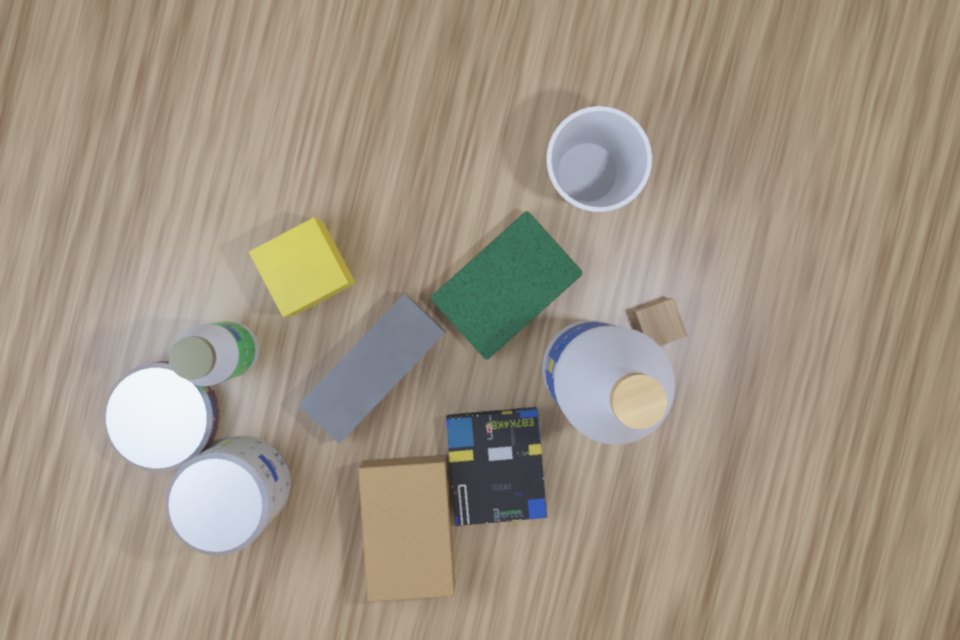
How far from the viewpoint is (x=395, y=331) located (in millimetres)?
933

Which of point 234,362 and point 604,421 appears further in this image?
point 234,362

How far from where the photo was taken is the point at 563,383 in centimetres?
77.8

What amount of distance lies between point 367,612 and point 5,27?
548 mm

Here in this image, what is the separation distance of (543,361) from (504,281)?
73mm

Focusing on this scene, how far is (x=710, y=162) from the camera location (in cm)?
96.8

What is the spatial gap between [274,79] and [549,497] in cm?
39.9

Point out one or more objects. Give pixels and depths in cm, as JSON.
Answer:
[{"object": "block", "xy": [302, 267], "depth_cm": 91.4}, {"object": "sponge", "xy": [506, 285], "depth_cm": 94.3}]

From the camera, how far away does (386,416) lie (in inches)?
38.27

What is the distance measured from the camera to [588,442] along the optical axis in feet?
3.191

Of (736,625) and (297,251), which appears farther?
(736,625)

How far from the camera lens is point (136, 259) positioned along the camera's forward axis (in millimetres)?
969

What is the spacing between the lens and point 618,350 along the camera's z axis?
0.754m

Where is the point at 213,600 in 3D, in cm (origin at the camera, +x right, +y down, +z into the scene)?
(-21.4, 22.5, 97.5)

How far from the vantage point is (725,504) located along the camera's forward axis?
3.195 ft

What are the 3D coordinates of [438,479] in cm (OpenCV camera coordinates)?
(-3.2, 12.2, 92.7)

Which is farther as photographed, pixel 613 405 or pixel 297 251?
pixel 297 251

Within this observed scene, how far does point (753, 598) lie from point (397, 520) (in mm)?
295
